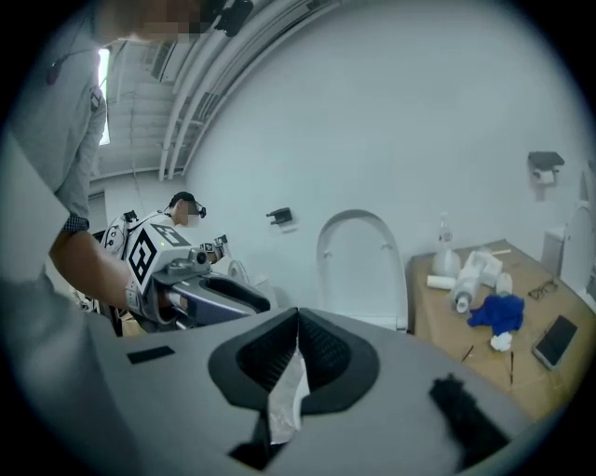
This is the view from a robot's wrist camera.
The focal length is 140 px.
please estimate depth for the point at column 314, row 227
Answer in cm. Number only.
96.0
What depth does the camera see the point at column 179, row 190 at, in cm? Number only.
200.7
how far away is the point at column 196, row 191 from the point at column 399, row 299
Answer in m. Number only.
2.656
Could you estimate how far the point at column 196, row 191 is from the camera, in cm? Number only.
185.9
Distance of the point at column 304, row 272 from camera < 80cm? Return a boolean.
false
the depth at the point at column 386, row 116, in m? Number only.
0.538
